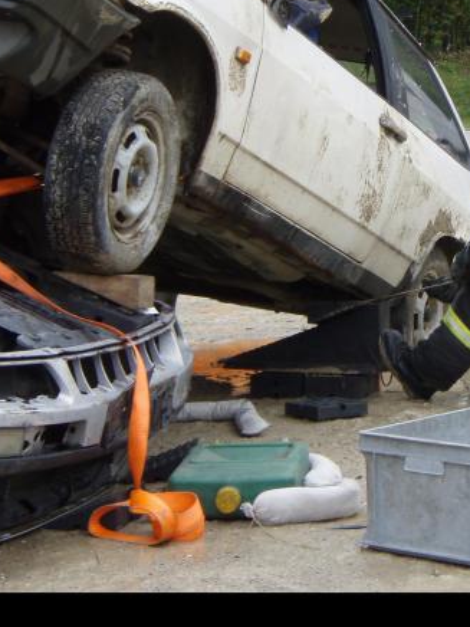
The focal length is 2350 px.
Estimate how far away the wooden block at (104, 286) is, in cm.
786.3
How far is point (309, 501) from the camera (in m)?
7.310
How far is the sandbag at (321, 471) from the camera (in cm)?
762.6
